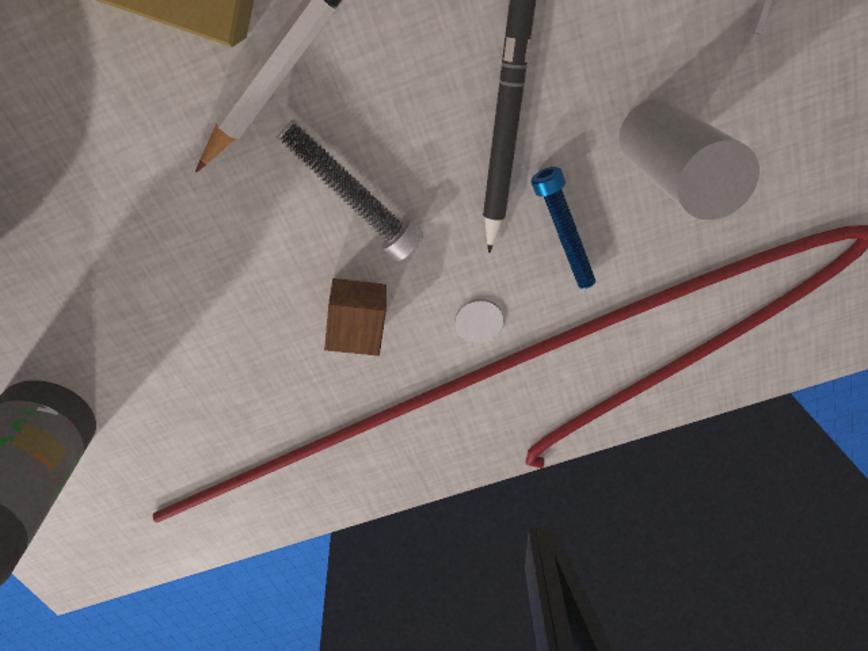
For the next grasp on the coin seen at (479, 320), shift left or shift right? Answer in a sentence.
To center on the coin seen at (479, 320), the arm must translate right.
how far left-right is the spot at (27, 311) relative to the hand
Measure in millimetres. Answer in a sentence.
Seen from the wrist camera, the spot at (27, 311) is offset from the fingertips by 135 millimetres to the left.
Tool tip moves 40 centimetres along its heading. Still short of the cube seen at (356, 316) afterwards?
no
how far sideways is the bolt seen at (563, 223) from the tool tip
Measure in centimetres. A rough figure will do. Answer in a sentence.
With respect to the gripper tips, the lateral displacement of the bolt seen at (563, 223) is 9 centimetres to the right.
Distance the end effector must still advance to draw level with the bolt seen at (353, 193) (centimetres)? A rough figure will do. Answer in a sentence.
The forward offset of the bolt seen at (353, 193) from the gripper's fingertips along the approach axis is 16 centimetres.
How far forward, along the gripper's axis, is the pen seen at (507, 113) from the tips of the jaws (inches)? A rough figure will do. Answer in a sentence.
For the fingertips to be even with the pen seen at (507, 113), the arm must advance 7 inches.
